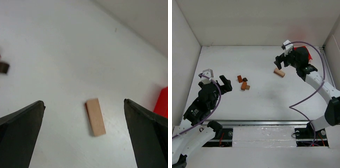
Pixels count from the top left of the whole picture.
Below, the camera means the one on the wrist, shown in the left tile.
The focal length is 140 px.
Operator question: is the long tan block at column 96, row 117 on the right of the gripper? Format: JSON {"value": true}
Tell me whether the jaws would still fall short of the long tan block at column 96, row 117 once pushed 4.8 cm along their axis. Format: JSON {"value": true}
